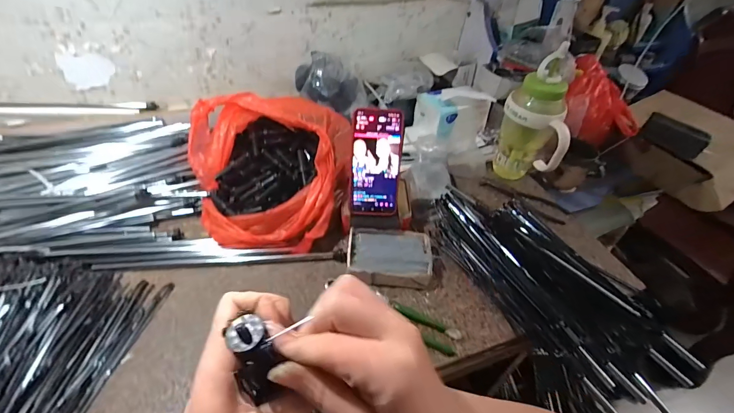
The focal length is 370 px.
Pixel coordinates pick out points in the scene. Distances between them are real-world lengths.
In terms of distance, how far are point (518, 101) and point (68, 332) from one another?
781 millimetres

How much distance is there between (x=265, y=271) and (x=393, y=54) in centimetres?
60.5

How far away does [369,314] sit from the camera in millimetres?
192

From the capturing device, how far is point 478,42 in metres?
0.895

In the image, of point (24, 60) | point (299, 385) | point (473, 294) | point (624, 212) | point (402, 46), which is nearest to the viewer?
point (299, 385)

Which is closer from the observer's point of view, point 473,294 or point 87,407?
point 87,407

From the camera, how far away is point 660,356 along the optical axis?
0.508 metres

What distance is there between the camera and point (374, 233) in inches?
23.85

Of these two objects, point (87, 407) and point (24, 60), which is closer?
point (87, 407)

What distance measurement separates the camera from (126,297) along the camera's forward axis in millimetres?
510

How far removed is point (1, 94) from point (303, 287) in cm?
65.1

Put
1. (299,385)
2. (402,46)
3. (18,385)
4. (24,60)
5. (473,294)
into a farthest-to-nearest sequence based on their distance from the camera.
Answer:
1. (402,46)
2. (24,60)
3. (473,294)
4. (18,385)
5. (299,385)

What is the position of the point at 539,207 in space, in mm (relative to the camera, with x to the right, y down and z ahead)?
(342, 1, 725)

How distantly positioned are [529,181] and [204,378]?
749 millimetres

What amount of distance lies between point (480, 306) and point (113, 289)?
534 millimetres

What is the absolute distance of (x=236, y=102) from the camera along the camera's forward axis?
2.059 feet

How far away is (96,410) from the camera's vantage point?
41.5cm

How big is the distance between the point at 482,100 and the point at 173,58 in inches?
25.42

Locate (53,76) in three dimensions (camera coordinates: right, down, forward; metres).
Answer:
(-0.570, -0.237, 0.664)

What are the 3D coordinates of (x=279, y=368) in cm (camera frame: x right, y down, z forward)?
(-4.4, 8.2, 18.6)

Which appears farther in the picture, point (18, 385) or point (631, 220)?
point (631, 220)

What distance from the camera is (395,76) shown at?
2.720ft

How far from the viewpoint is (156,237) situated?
57.4cm
